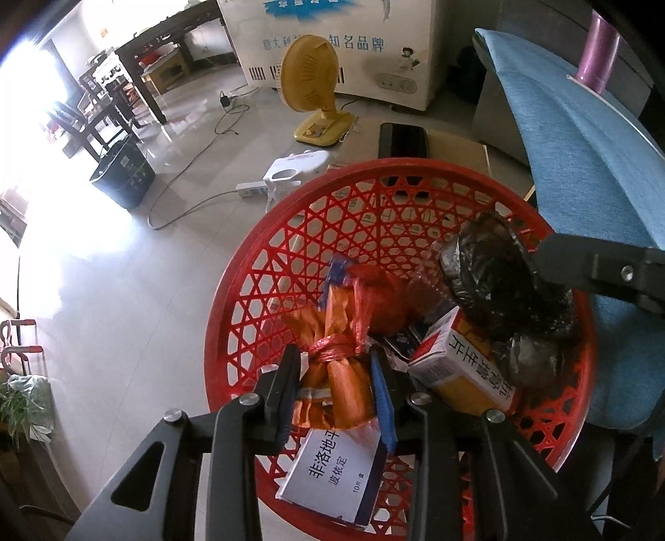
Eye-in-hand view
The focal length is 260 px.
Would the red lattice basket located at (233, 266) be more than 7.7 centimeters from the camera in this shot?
yes
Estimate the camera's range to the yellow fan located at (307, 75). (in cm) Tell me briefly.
Roughly 66.2 centimeters from the viewpoint.
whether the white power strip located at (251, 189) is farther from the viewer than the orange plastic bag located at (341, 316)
yes
